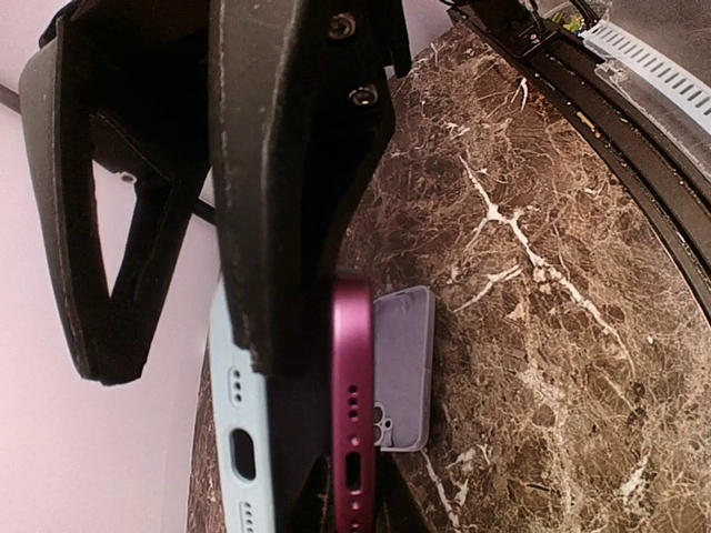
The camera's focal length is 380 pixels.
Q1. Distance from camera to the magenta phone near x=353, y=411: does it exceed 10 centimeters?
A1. No.

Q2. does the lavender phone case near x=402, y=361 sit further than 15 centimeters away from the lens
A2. Yes.

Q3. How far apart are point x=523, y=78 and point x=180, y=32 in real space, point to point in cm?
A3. It comes to 42.0 centimeters.

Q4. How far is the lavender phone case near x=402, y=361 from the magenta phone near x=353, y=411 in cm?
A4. I'd say 28.3 centimeters.

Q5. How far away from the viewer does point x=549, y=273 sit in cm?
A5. 26.5 centimeters, roughly.

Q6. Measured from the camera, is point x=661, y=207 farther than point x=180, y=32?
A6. Yes.

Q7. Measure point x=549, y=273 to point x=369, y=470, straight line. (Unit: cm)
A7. Around 25.7 centimeters, point to point.

